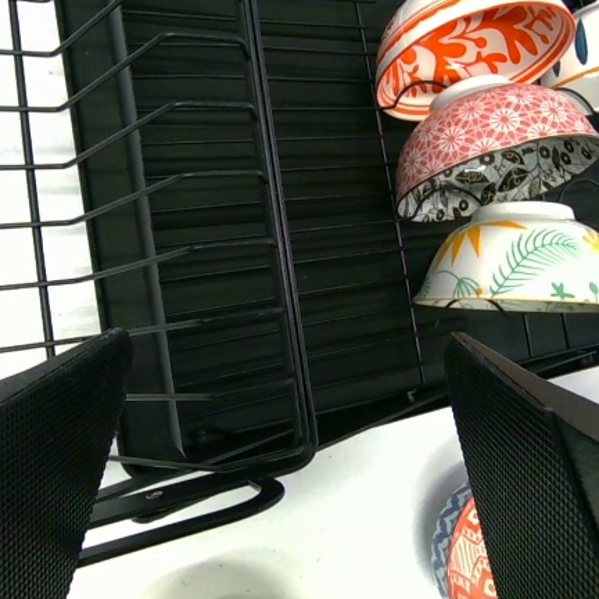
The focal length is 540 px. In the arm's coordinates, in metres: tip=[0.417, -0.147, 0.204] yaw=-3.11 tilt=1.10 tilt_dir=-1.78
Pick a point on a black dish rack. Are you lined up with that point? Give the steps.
Black dish rack: pixel (258, 266)
Spot straight below the gripper: (169, 353)
Offset right in the image ≈ 0.050 m
Offset up in the image ≈ 0.052 m
Image right, in the arm's axes = (cos(yaw), sin(yaw)) = (cos(-3.11), sin(-3.11)) = (-1.000, -0.032)
Image up, in the arm's axes = (-sin(yaw), cos(yaw)) = (0.032, -1.000)
Move = offset right * image right + offset up * image up = 0.050 * (-1.000, -0.032) + 0.052 * (0.032, -1.000) = (-0.048, -0.054) m
Goal = tip + move = (0.417, -0.147) + (-0.048, -0.054) = (0.369, -0.201) m
Distance to move = sqrt((-0.048)^2 + (-0.054)^2) = 0.072 m
Lined up (within 0.02 m)? 0.072 >= 0.02, so no
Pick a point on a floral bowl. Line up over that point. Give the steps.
Floral bowl: pixel (523, 257)
Spot straight below the gripper: (169, 353)
Offset right in the image ≈ 0.144 m
Offset up in the image ≈ 0.046 m
Image right, in the arm's axes = (cos(yaw), sin(yaw)) = (cos(-3.11), sin(-3.11)) = (-1.000, -0.032)
Image up, in the arm's axes = (-sin(yaw), cos(yaw)) = (0.032, -1.000)
Move = offset right * image right + offset up * image up = 0.144 * (-1.000, -0.032) + 0.046 * (0.032, -1.000) = (-0.143, -0.051) m
Goal = tip + move = (0.417, -0.147) + (-0.143, -0.051) = (0.274, -0.198) m
Distance to move = sqrt((-0.143)^2 + (-0.051)^2) = 0.152 m
Lined up already (within 0.02 m)? 0.152 >= 0.02, so no
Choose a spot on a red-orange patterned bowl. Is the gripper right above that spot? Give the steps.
Red-orange patterned bowl: pixel (498, 3)
Spot straight below the gripper: (169, 353)
Offset right in the image ≈ 0.128 m
Offset up in the image ≈ 0.171 m
Image right, in the arm's axes = (cos(yaw), sin(yaw)) = (cos(-3.11), sin(-3.11)) = (-1.000, -0.032)
Image up, in the arm's axes = (-sin(yaw), cos(yaw)) = (0.032, -1.000)
Move = offset right * image right + offset up * image up = 0.128 * (-1.000, -0.032) + 0.171 * (0.032, -1.000) = (-0.123, -0.175) m
Goal = tip + move = (0.417, -0.147) + (-0.123, -0.175) = (0.294, -0.322) m
Distance to move = sqrt((-0.123)^2 + (-0.175)^2) = 0.214 m
Lined up (within 0.02 m)? 0.214 >= 0.02, so no
